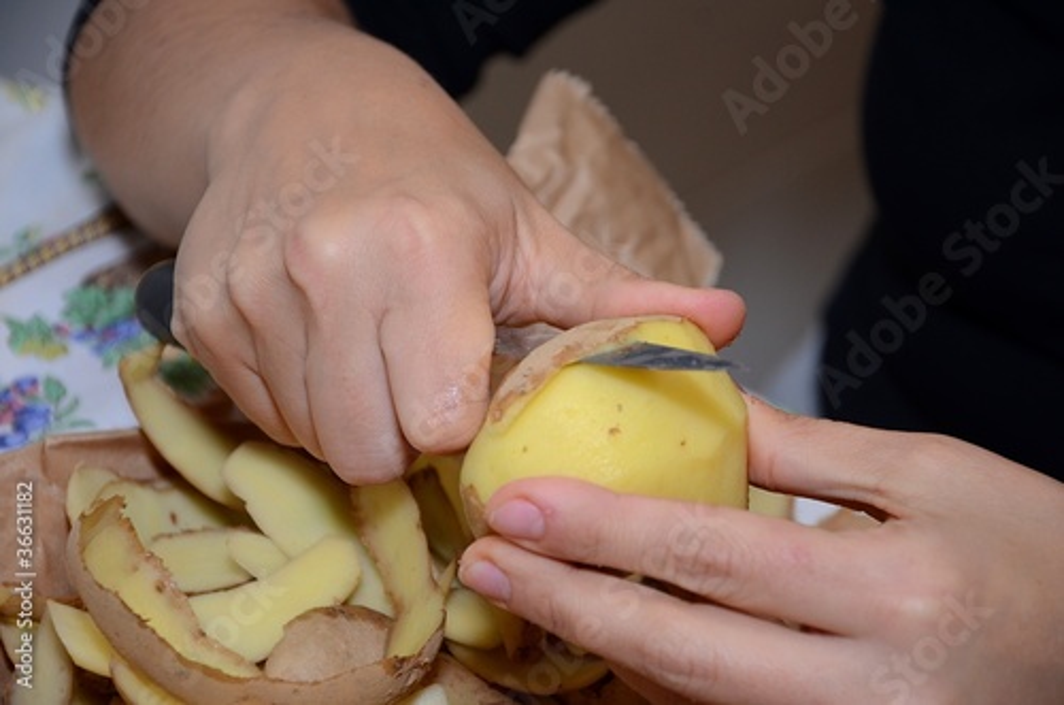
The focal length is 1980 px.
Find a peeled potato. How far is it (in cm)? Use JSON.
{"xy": [613, 422], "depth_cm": 46.5}
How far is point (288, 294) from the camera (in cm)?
51.5
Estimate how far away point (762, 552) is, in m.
0.446
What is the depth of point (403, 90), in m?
0.568
